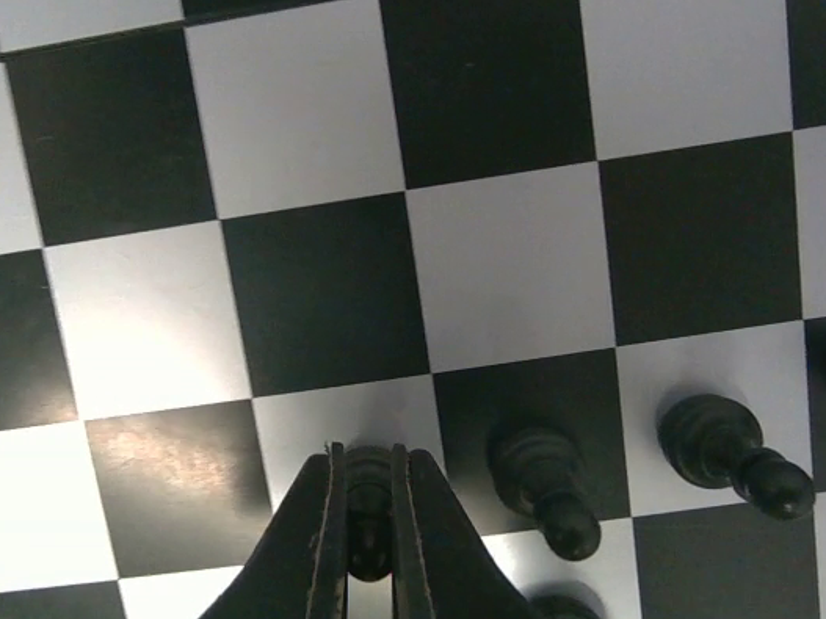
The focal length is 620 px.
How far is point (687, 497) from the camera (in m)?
0.107
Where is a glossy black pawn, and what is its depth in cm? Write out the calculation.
Location: (709, 433)
Edge pixels: (662, 421), (811, 483)
Size in pixels = √((811 - 662)² + (483 - 421)²) = 161 px
Real size ≈ 2.3 cm
Depth = focal length × real size / size in pixels = 620 × 2.3 / 161 = 8.9 cm
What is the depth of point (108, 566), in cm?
11.3
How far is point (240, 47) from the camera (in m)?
0.099
